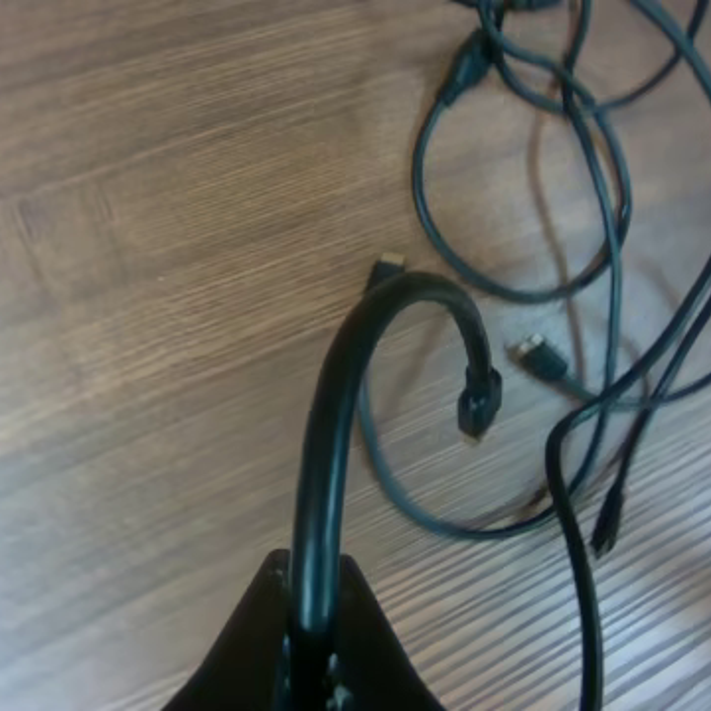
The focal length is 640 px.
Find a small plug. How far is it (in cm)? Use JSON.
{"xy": [536, 356], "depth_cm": 34.4}
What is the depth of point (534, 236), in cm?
35.2
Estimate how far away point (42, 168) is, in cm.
28.6
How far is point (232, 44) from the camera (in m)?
0.31
